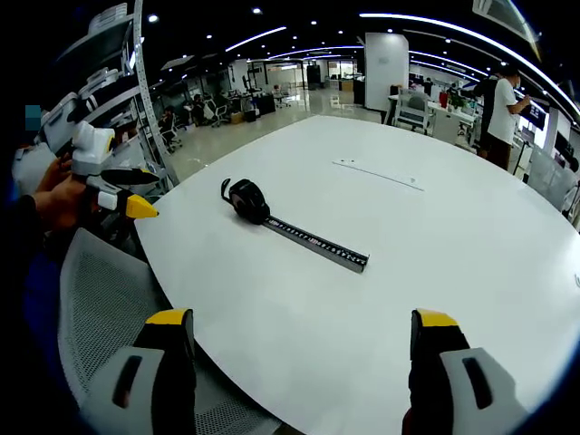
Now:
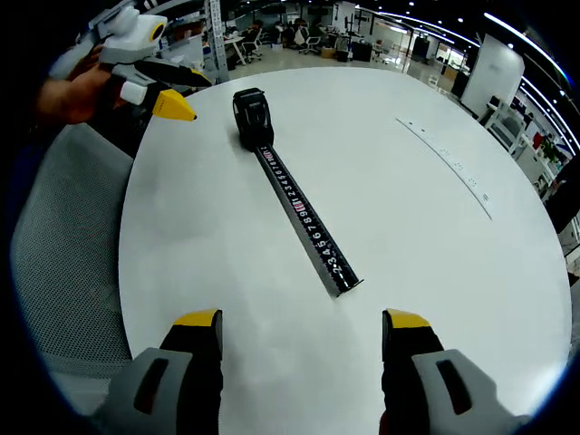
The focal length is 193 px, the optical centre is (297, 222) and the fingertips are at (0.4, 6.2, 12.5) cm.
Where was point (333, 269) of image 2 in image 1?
[352, 259]
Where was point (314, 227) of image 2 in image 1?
[329, 246]
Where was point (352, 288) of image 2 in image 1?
[366, 263]
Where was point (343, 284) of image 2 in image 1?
[361, 263]
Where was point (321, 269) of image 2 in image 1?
[345, 264]
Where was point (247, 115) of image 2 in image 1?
[252, 201]
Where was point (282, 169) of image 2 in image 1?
[289, 227]
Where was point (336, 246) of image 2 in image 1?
[346, 249]
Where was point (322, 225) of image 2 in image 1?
[333, 243]
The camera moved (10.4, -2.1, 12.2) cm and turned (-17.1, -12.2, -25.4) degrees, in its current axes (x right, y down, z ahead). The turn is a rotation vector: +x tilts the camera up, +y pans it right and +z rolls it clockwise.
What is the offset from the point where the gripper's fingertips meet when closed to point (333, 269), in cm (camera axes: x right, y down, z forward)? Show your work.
Match in image 1: (352, 259)
Lens distortion: small
Corrected for the turn = (352, 259) rotated by (17.1, 12.2, 25.4) degrees = (386, 233)
Shift in x = 386 - 333 = 53 px
Pixels from centre = 386 - 297 = 89 px
Depth = (focal length * move right - pixels from centre * move ahead) / shift = (193 * 10.4 - 89 * 12.2) / 53 = (2007.2 - 1085.8) / 53 = 921.4 / 53 = 17.4 cm
Right of the camera ≈ 3.4 cm
Down from the camera ≈ 4.4 cm
From the fingertips = (right, down, depth) - fingertips = (3.4, 4.4, 17.4) - (0.4, 6.2, 12.5) = (3.0, -1.8, 4.9) cm
Between the fingers? no
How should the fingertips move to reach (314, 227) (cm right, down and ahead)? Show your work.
Match in image 1: (329, 246)
Lens distortion: small
Corrected for the turn = (329, 246) rotated by (17.1, 12.2, 25.4) degrees = (371, 211)
Shift in x = 371 - 314 = 57 px
Pixels from centre = 371 - 297 = 74 px
Depth = (focal length * move right - pixels from centre * move ahead) / shift = (193 * 10.4 - 74 * 12.2) / 57 = (2007.2 - 902.8) / 57 = 1104.4 / 57 = 19.4 cm
Right of the camera = (x - centre x) * depth / focal length = (314 - 297) * 19.4 / 193 = 1.7 cm
Down from the camera = (y - centre y) * depth / focal length = (227 - 222) * 19.4 / 193 = 0.5 cm
From the fingertips = (right, down, depth) - fingertips = (1.7, 0.5, 19.4) - (0.4, 6.2, 12.5) = (1.3, -5.7, 6.9) cm
Between the fingers? no
